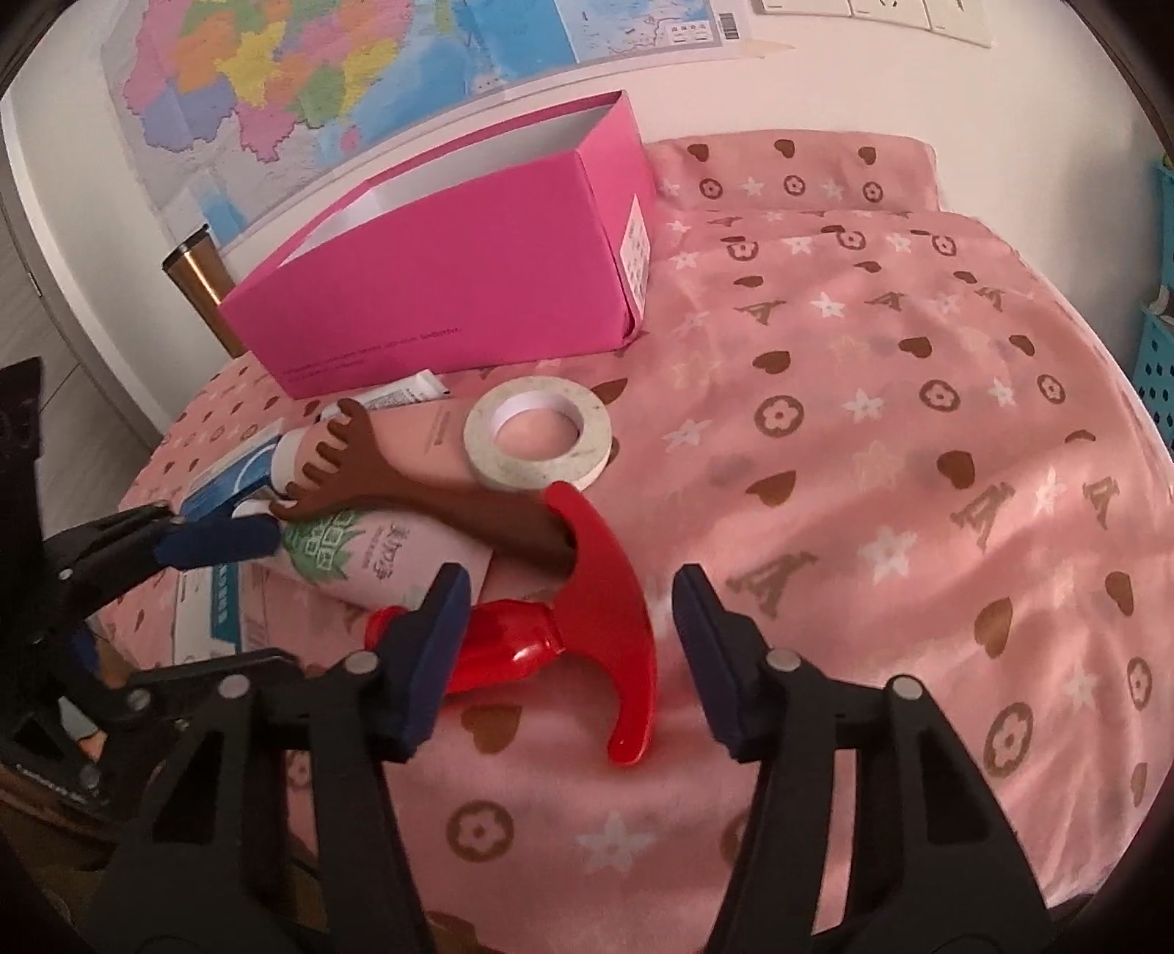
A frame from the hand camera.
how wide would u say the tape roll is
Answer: 2.3 inches
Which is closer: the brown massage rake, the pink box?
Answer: the brown massage rake
